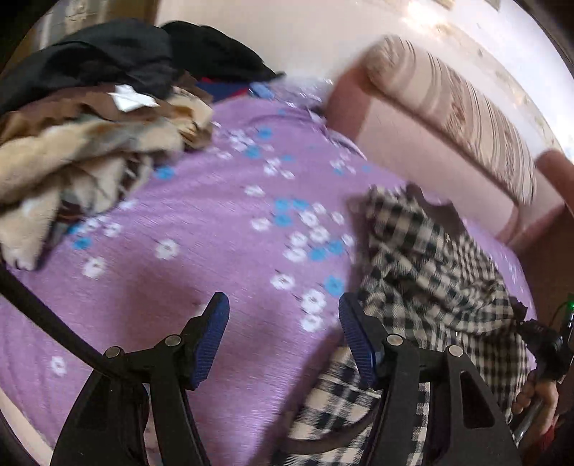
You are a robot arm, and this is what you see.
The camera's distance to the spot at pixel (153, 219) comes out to 8 inches.
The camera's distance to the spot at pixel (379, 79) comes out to 16 inches.
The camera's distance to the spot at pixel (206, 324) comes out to 3 inches.
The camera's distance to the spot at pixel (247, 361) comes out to 6 inches.
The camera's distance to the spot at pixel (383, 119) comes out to 18 inches.
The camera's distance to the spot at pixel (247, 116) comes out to 15 inches.
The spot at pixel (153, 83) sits 8 inches from the camera.
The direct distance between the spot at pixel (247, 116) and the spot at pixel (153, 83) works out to 8 inches.
